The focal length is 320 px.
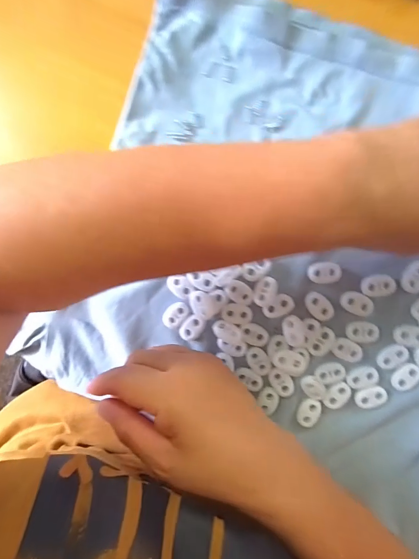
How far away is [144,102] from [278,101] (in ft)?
0.320

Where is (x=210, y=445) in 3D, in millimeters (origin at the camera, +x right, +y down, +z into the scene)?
(1, 91, 179)

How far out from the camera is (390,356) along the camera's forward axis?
24.0 centimetres

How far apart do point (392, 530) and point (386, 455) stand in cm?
5.5

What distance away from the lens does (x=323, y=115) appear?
23.2 centimetres

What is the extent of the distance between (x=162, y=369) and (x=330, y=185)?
13.9 centimetres

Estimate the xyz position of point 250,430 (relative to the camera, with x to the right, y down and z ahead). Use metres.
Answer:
(0.023, 0.086, 0.186)

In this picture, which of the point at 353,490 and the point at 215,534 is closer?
the point at 215,534

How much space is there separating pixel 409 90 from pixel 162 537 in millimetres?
311

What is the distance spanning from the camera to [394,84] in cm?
22.5

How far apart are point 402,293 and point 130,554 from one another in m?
0.226

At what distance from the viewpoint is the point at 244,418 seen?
7.45 inches

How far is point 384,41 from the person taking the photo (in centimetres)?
22.1

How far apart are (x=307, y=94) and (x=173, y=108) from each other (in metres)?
0.097

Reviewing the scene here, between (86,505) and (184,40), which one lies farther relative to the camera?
(184,40)

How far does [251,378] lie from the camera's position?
0.247 m

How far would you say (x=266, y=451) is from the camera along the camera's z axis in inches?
7.24

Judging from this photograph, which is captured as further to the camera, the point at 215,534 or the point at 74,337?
the point at 74,337

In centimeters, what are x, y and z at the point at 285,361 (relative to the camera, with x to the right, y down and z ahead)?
(5.5, 6.0, 23.8)

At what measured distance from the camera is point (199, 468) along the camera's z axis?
6.96 inches

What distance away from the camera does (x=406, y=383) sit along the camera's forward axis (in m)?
0.239
